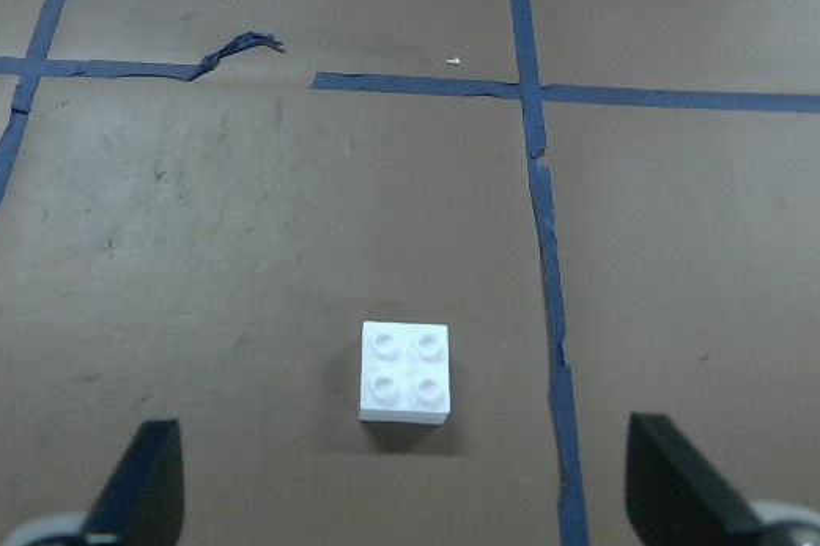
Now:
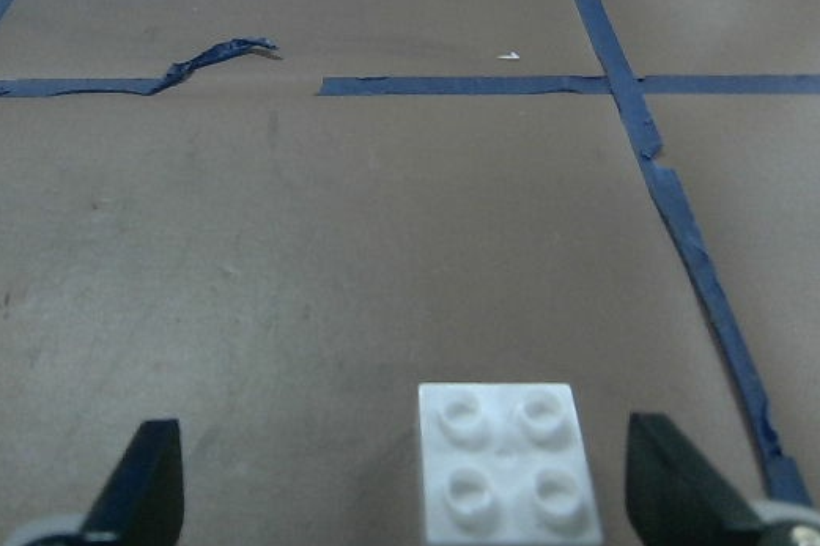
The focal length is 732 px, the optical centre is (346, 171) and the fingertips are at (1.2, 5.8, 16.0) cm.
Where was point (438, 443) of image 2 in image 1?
[371, 356]
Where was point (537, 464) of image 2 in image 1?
[422, 371]
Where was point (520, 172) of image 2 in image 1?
[446, 163]
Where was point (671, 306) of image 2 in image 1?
[523, 268]
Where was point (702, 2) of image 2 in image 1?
[608, 12]
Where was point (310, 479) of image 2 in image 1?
[300, 364]
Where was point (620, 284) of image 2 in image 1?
[496, 251]
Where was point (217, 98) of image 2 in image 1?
[239, 86]
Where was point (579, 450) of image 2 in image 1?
[446, 364]
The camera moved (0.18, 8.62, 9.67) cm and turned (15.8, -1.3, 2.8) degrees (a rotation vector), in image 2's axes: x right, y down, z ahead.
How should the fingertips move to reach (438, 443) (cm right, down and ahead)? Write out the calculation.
Match in image 1: (371, 356)
Lens distortion: small
With the camera's turn undone = (371, 356) rotated by (-15.8, 1.3, -2.8) degrees = (407, 592)
Shift in y = 592 - 443 = 149 px
Pixels from centre = 592 - 171 = 421 px
Depth = (focal length * move down - pixels from centre * move ahead) / shift = (732 * 8.62 - 421 * 9.67) / 149 = (6309.84 - 4071.07) / 149 = 2238.77 / 149 = 15.0 cm
Right of the camera = (x - centre x) * depth / focal length = (438 - 346) * 15.0 / 732 = 1.9 cm
Down from the camera = (y - centre y) * depth / focal length = (443 - 171) * 15.0 / 732 = 5.6 cm
From the fingertips = (right, down, depth) - fingertips = (1.9, 5.6, 15.0) - (1.2, 5.8, 16.0) = (0.7, -0.2, -1.0) cm
If I closed now, would that point be between the fingertips? yes
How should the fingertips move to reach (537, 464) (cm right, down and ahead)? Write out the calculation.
Match in image 1: (422, 371)
Lens distortion: small
With the camera's turn undone = (422, 371) rotated by (-15.8, 1.3, -2.8) degrees = (466, 608)
Shift in y = 608 - 464 = 144 px
Pixels from centre = 608 - 171 = 437 px
Depth = (focal length * move down - pixels from centre * move ahead) / shift = (732 * 8.62 - 437 * 9.67) / 144 = (6309.84 - 4225.79) / 144 = 2084.05 / 144 = 14.5 cm
Right of the camera = (x - centre x) * depth / focal length = (537 - 346) * 14.5 / 732 = 3.8 cm
Down from the camera = (y - centre y) * depth / focal length = (464 - 171) * 14.5 / 732 = 5.8 cm
From the fingertips = (right, down, depth) - fingertips = (3.8, 5.8, 14.5) - (1.2, 5.8, 16.0) = (2.6, 0.0, -1.5) cm
If I closed now, would that point be between the fingertips? maybe
